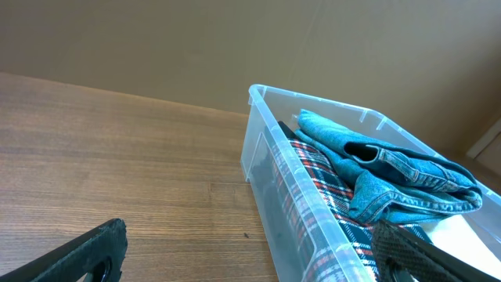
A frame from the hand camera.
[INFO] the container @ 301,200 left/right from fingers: right 0.044 m
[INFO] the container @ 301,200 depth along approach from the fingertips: 0.103 m
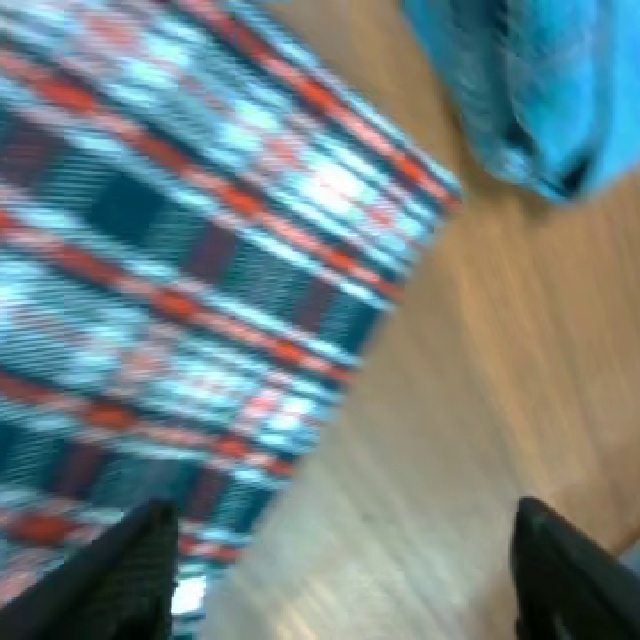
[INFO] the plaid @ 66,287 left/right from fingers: left 0.073 m
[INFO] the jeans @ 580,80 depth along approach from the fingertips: 0.152 m
